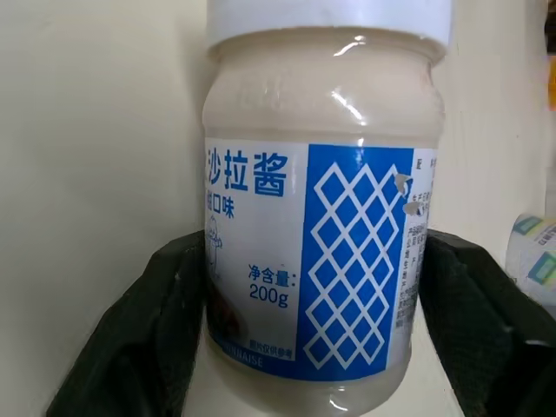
jar pixel:
(322, 217)
spatial distance the spot at (409, 215) to the spot at (331, 357):
34 mm.
which farther the spot at (373, 188) or the spot at (142, 72):
The spot at (142, 72).
